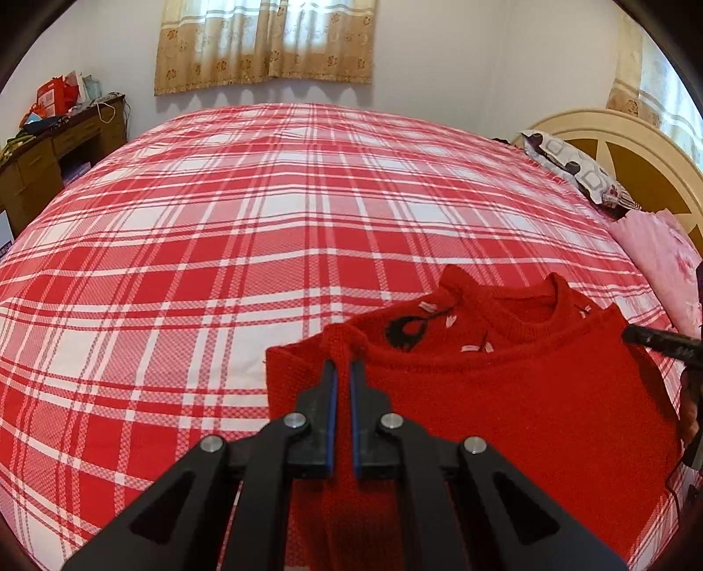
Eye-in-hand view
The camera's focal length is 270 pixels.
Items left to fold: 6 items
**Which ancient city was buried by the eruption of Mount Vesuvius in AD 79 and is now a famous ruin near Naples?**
The city was Pompeii.

**Estimate depth: pixel (224, 388). Roughly is fine.**
about 5 in

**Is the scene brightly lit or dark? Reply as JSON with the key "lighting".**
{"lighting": "bright"}

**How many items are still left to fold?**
There are 6 items left to fold.

**Along the viewing direction, how far away is pixel (511, 159)? Roughly is fine.**
about 28 in

**Is pixel (157, 250) in front of the small red knit sweater located at (527, 395), as seen from the camera? Reply YES or NO.**
NO

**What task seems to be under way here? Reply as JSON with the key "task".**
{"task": "handling a garment on a bed, possibly to fold it"}

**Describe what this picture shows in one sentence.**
A black gripper holds part of a red knit garment over a bed with a red and white plaid cover, in a room with curtained windows.

